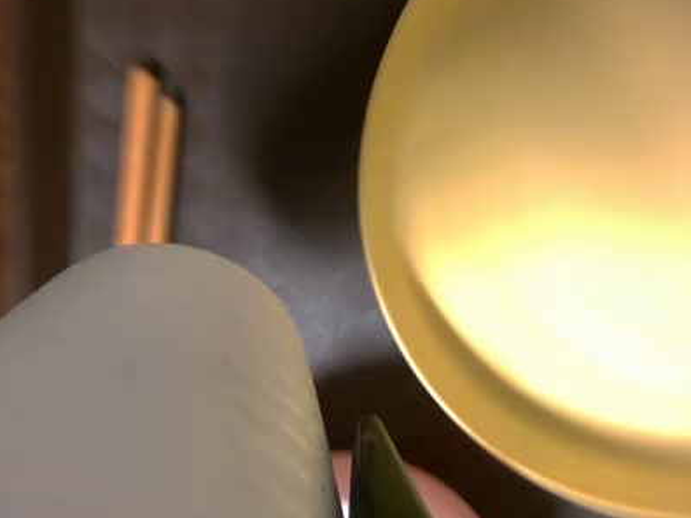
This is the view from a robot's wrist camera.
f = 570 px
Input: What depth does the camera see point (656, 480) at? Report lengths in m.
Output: 0.170 m
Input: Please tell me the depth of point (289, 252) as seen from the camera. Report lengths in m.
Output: 0.183 m
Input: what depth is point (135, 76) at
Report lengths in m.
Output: 0.176 m
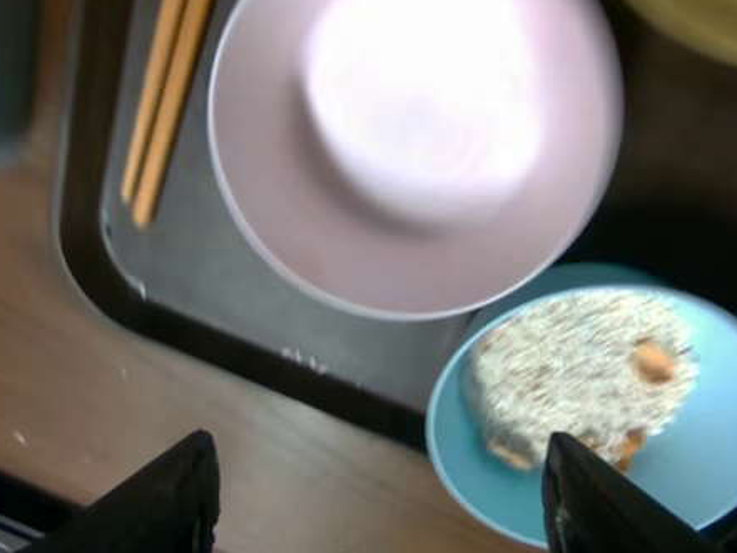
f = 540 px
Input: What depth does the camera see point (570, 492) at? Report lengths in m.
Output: 0.081 m
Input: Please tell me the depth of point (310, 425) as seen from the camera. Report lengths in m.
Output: 0.272 m
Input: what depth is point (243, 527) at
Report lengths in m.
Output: 0.310 m
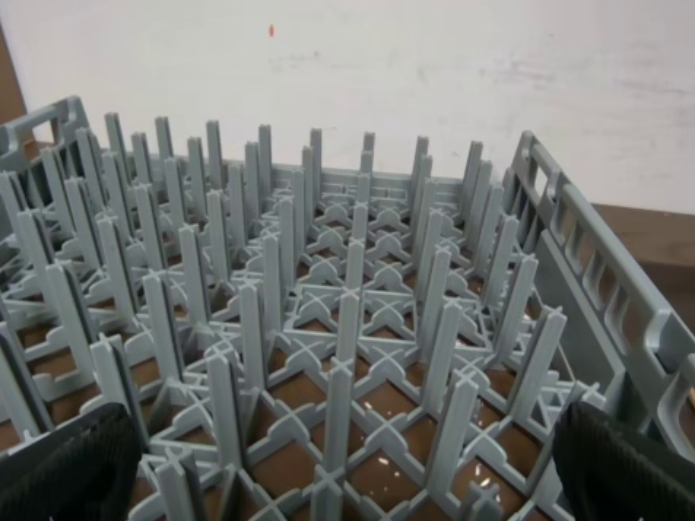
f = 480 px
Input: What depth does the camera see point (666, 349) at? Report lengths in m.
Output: 0.232 m
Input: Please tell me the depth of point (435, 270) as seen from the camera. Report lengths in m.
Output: 0.299 m
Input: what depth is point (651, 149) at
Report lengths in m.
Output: 0.543 m
